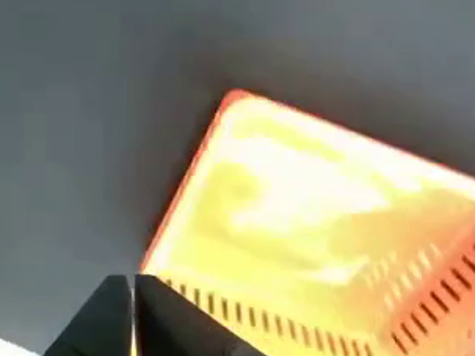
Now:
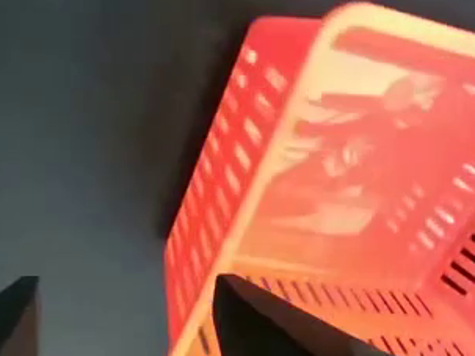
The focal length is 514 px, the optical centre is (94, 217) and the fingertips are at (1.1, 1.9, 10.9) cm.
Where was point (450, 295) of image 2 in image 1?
[395, 351]
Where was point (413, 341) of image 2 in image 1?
out of view
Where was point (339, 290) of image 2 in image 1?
[282, 321]
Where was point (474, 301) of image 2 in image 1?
out of view
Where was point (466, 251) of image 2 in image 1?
[414, 315]
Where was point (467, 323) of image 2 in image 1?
out of view
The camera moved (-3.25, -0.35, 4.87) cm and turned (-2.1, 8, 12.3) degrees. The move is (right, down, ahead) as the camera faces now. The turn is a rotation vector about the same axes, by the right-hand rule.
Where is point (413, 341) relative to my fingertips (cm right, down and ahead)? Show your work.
Same point in image 1: out of view, so can't triangulate
Estimated depth ~ 18.6 cm
Right of the camera ~ 11.7 cm
Down from the camera ~ 4.5 cm
From the fingertips = (right, down, depth) - fingertips = (11.7, 4.5, 18.6) - (1.1, 1.9, 10.9) = (10.6, 2.6, 7.7) cm
Between the fingers? no
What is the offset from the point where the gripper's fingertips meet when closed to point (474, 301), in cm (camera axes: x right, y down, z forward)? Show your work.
Same point in image 1: out of view, so can't triangulate
Estimated depth ~ 19.5 cm
Right of the camera ~ 14.6 cm
Down from the camera ~ 3.3 cm
From the fingertips = (right, down, depth) - fingertips = (14.6, 3.3, 19.5) - (1.1, 1.9, 10.9) = (13.5, 1.4, 8.6) cm
Between the fingers? no
